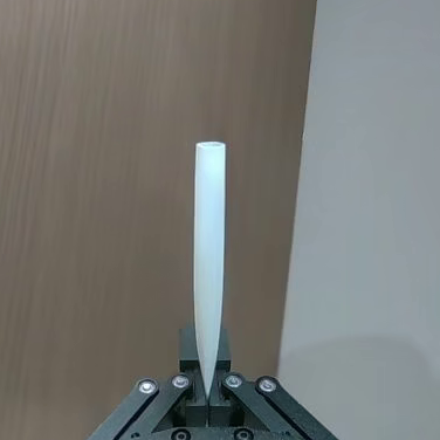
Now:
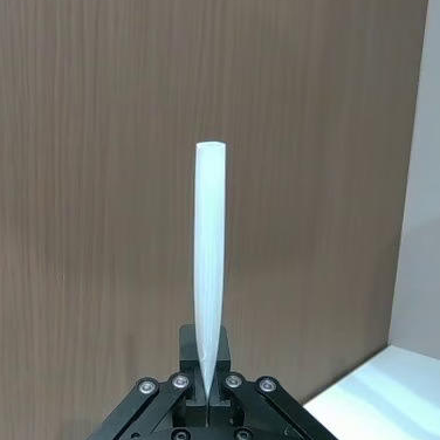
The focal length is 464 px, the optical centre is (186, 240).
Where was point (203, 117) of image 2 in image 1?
[104, 274]
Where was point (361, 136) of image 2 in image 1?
[233, 283]
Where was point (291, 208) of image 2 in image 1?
[171, 341]
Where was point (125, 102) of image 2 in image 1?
[46, 265]
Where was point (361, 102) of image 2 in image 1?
[233, 258]
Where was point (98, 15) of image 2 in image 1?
[35, 208]
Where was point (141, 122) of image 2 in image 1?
[56, 279]
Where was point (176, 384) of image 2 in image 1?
on the gripper
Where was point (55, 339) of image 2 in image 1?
out of view
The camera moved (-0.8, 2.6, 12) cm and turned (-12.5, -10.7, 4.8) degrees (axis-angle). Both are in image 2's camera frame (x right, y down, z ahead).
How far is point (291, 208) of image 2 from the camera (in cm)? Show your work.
Same point in image 1: (171, 341)
Lens distortion: small
Without the rotation = (171, 341) rotated by (12.5, 10.7, -4.8) degrees = (262, 236)
Disparity in x = 262 − 291 = -29 px
Pixels from centre = 262 − 186 = 76 px
Depth = (focal length × move right − pixels from centre × move ahead) / disparity = (464 × (-0.8) − 76 × 12) / (-29) = (-371.2 − 912) / (-29) = -1283.2 / (-29) = 44.2 cm
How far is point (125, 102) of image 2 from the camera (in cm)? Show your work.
Same point in image 1: (46, 265)
Lens distortion: small
Without the rotation = (46, 265) rotated by (12.5, 10.7, -4.8) degrees = (134, 172)
Disparity in y = 172 − 102 = 70 px
Pixels from centre = 172 − 240 = -68 px
Depth = (focal length × move down − pixels from centre × move ahead) / disparity = (464 × 2.6 − (-68) × 12) / 70 = (1206.4 − (-816)) / 70 = 2022.4 / 70 = 28.9 cm
